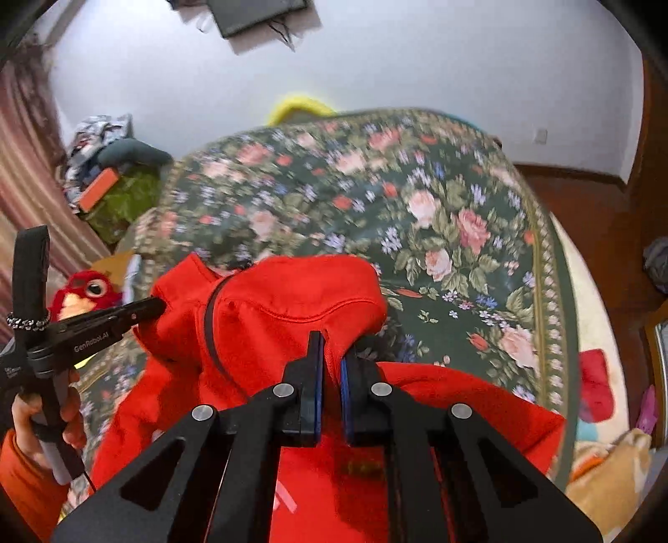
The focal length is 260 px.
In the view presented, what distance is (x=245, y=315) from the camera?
13.5 cm

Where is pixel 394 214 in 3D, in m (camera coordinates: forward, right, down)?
(0.290, 0.079, -0.073)

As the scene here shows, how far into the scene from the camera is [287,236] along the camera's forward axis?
0.36 metres

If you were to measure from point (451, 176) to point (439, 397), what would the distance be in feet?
0.96

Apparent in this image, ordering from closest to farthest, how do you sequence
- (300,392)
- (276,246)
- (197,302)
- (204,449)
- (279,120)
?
1. (204,449)
2. (300,392)
3. (197,302)
4. (276,246)
5. (279,120)

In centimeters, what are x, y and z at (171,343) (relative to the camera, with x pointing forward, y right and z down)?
(17.7, -12.6, 5.5)

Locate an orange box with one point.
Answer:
(98,190)

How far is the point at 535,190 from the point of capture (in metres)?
0.93

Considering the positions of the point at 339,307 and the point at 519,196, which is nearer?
the point at 339,307

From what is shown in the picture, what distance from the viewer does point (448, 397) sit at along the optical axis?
0.328 feet

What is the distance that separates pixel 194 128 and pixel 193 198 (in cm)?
105.0

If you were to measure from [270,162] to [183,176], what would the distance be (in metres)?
0.19

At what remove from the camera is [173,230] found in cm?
39.6

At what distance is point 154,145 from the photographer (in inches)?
45.41

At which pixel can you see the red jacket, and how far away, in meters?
[292,301], 0.133 meters

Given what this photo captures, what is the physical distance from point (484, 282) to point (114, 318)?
0.36 metres

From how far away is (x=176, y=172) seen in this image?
445 mm

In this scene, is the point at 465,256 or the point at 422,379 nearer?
the point at 422,379

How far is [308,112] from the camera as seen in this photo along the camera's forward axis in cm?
98.8
